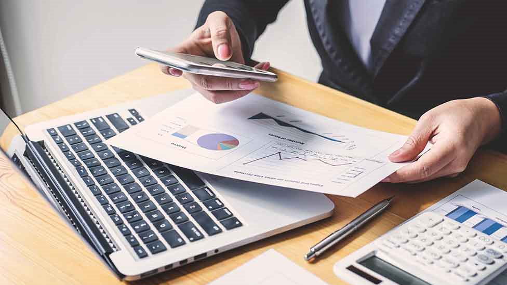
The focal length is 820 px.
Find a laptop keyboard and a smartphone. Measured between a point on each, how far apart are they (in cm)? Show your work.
Laptop keyboard: pixel (141, 188), depth ≈ 84.6 cm
Smartphone: pixel (205, 65), depth ≈ 87.8 cm
Gap in the image plane ≈ 14.6 cm
Depth gap = 87.8 - 84.6 = 3.2 cm
Total distance = √(gap in the image plane² + depth gap²) = √(14.6² + 3.2²) = 14.9 cm
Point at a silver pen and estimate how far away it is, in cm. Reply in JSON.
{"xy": [347, 230], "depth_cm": 81.8}
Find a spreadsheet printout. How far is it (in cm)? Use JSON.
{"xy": [266, 144], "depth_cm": 91.7}
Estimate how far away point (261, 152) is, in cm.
89.8
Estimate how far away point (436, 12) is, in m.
1.097
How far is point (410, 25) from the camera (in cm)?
110.9
